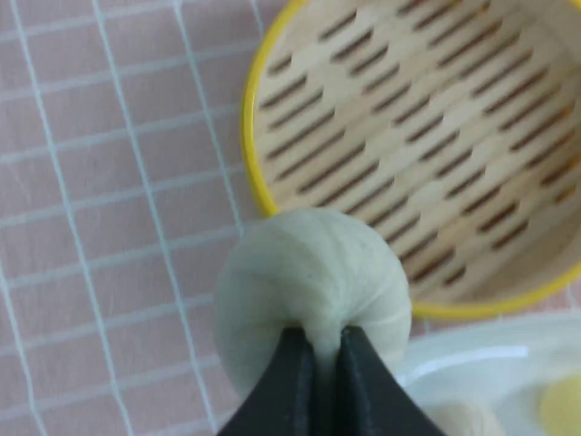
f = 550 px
please estimate depth for point (295,312)
Answer in cm. Digits only. 10.9
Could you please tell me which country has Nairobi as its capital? Nairobi is the capital of Kenya.
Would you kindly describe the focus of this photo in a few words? Soft and somewhat blurry.
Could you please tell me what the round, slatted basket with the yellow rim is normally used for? It is normally used for steaming food such as buns or dumplings.
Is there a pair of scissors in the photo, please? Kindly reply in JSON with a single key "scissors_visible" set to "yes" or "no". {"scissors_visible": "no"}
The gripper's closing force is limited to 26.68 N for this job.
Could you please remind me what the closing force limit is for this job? The closing force limit is 26.68 N.
